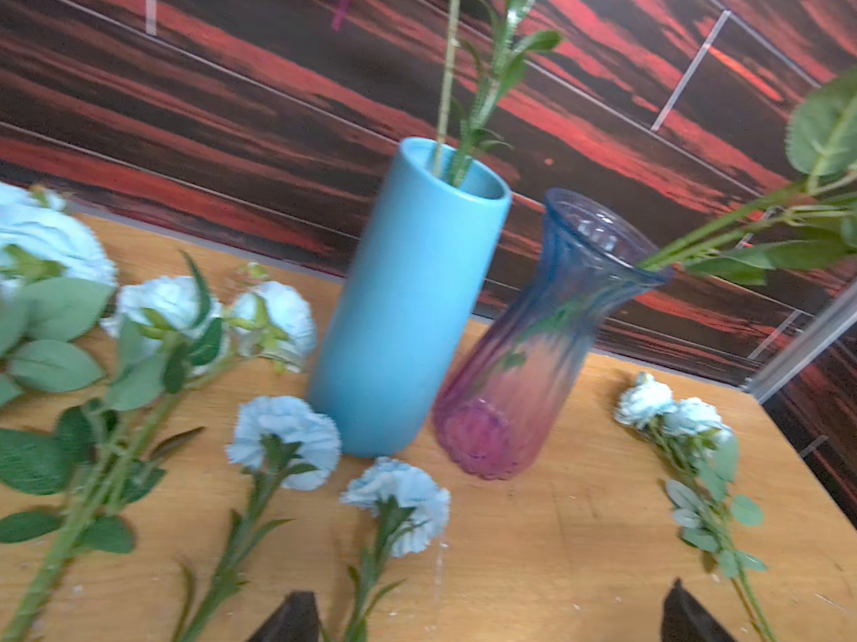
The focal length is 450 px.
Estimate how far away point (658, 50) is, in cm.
42.8
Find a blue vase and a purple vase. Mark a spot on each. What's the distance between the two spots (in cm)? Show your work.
Blue vase: pixel (412, 288), depth ≈ 27.2 cm
Purple vase: pixel (501, 399), depth ≈ 35.3 cm
Offset across the image ≈ 9.1 cm
Depth offset = 35.3 − 27.2 = 8.1 cm
Straight-line distance = √(offset across the image² + depth offset²) = √(9.1² + 8.1²) = 12.2 cm
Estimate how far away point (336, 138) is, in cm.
42.4
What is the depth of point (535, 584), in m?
0.35
